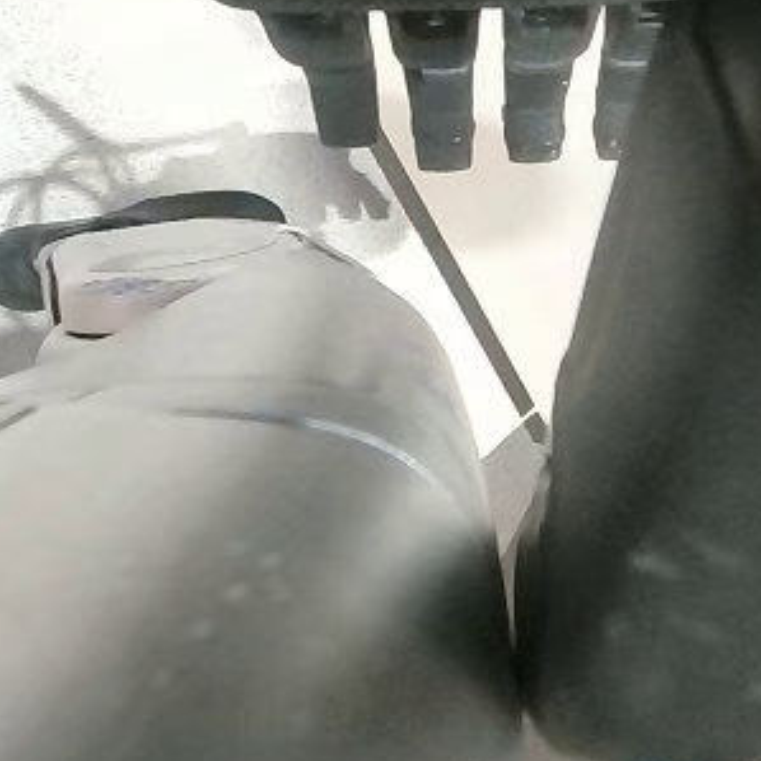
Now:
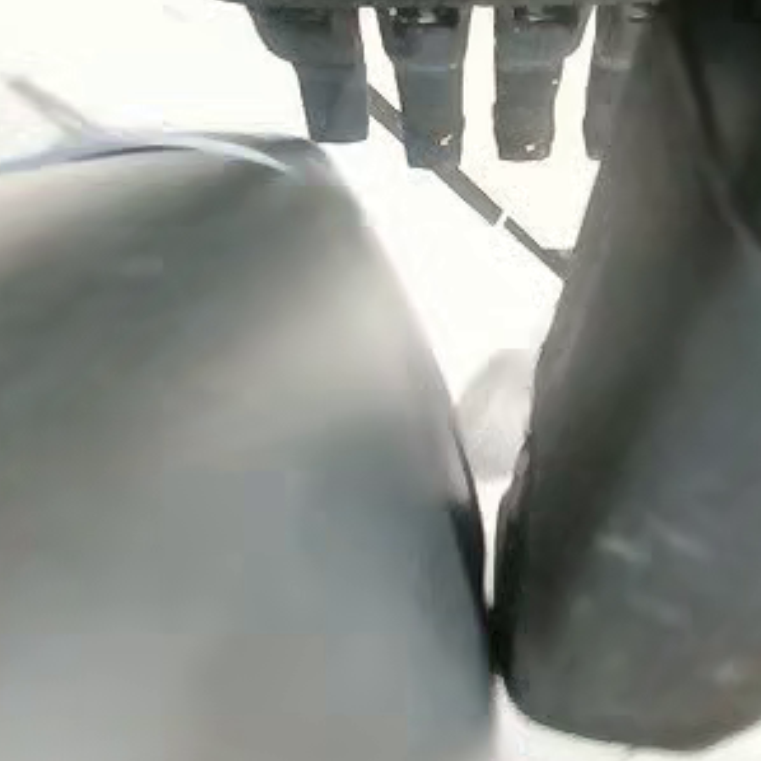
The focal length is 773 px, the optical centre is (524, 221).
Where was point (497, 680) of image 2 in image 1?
on the gripper
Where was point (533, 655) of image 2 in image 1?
on the gripper
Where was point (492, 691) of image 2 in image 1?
on the gripper
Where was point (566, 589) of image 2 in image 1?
on the gripper
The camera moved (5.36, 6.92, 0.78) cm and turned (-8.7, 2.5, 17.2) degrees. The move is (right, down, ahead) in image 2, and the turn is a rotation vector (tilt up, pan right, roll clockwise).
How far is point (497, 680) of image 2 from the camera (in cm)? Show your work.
In image 1: it moves with the camera, so can't triangulate
Depth by eye ~ 8.5 cm
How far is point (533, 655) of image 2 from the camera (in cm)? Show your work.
In image 1: it moves with the camera, so can't triangulate
Depth by eye ~ 8.0 cm
